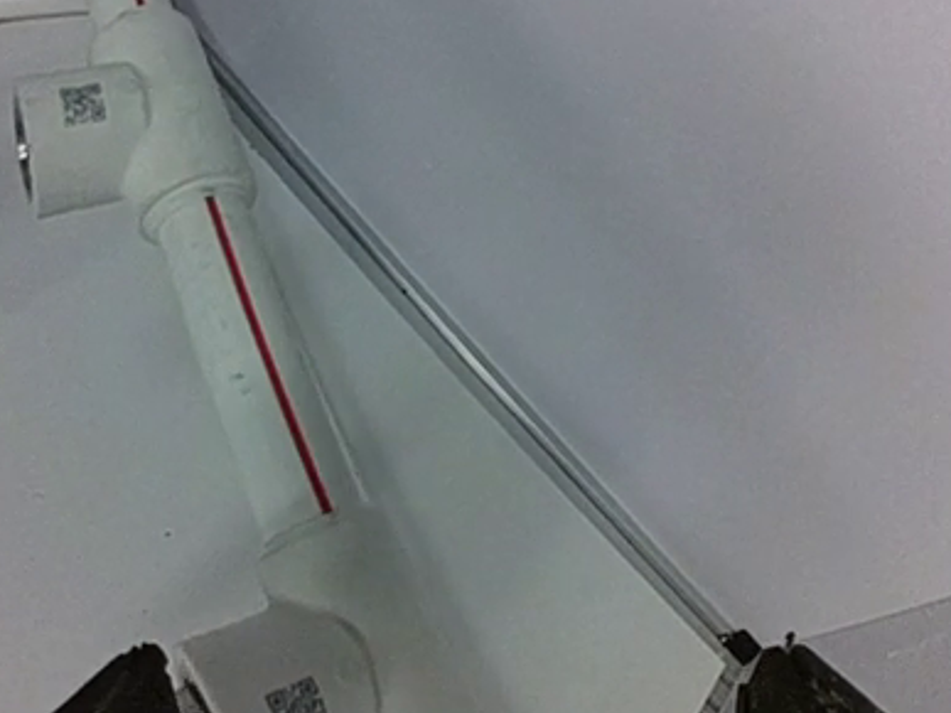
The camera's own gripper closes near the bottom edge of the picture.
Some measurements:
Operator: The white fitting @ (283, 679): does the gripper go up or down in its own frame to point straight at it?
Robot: down
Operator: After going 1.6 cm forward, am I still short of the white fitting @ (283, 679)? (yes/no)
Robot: Yes
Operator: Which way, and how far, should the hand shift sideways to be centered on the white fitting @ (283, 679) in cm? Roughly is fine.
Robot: left: 4
